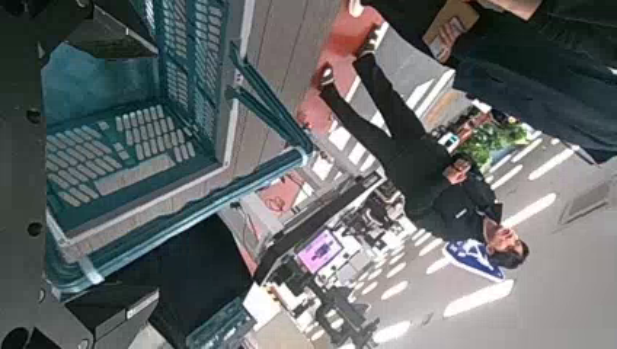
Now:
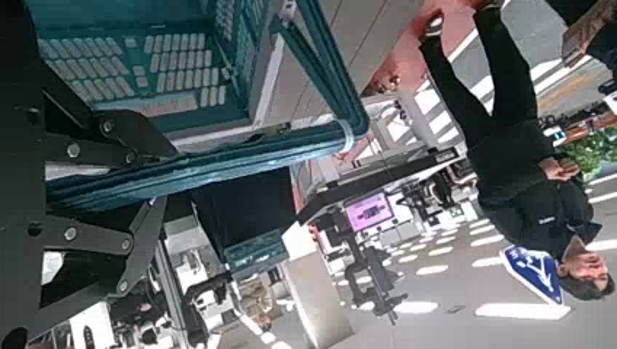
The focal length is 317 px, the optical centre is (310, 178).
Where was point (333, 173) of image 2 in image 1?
[278, 225]
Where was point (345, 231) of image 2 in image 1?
[304, 276]
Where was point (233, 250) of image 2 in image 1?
[196, 335]
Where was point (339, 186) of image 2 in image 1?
[286, 235]
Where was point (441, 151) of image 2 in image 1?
[366, 177]
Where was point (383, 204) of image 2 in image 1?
[330, 239]
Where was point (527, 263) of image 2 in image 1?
[466, 252]
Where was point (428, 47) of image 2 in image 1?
[327, 93]
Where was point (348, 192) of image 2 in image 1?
[296, 238]
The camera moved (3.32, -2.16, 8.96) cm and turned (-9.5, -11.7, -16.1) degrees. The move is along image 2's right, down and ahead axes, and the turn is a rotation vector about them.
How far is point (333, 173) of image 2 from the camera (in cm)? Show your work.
Match in image 1: (278, 225)
Lens distortion: small
With the camera's turn undone = (278, 225) rotated by (9.5, 11.7, 16.1) degrees = (338, 171)
Shift in x = 338 - 333 = 5 px, too small to triangulate
Depth by eye ~ 209.5 cm
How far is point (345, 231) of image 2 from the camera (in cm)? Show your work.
Match in image 1: (304, 276)
Lens distortion: small
With the camera's turn undone = (304, 276) rotated by (9.5, 11.7, 16.1) degrees = (348, 225)
Shift in y = 225 - 231 = -6 px, too small to triangulate
Depth by eye ~ 225.1 cm
